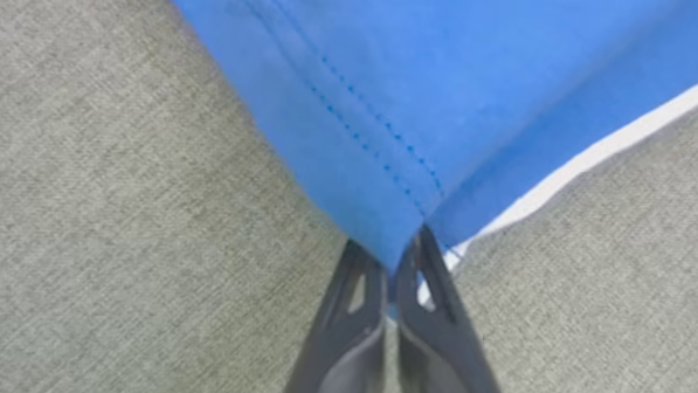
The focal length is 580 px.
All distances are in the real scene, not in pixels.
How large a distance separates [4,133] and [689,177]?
177mm

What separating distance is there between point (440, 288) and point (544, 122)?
0.074 metres

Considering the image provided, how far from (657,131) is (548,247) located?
4.6 cm

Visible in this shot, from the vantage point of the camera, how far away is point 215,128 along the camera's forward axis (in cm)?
13.5

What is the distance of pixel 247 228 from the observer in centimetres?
13.6

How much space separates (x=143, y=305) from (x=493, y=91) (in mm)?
95

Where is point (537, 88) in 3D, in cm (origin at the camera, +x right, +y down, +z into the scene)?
(4.5, -2.6, 13.6)

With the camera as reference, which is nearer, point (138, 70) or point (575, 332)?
point (138, 70)

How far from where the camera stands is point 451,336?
80mm

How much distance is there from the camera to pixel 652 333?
159mm

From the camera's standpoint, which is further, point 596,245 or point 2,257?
point 596,245

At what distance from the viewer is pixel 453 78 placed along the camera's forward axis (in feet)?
0.432

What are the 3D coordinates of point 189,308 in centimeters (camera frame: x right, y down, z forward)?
(-3.7, 2.6, 13.4)

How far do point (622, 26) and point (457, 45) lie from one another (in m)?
0.046

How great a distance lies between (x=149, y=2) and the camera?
5.28 inches

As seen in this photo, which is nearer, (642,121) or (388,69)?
(388,69)

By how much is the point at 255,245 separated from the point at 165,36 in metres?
0.053

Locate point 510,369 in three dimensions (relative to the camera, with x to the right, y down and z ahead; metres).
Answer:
(0.043, 0.046, 0.149)

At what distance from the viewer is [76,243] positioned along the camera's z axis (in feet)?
0.428

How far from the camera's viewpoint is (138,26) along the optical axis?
134 millimetres

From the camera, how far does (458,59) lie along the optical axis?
5.24 inches
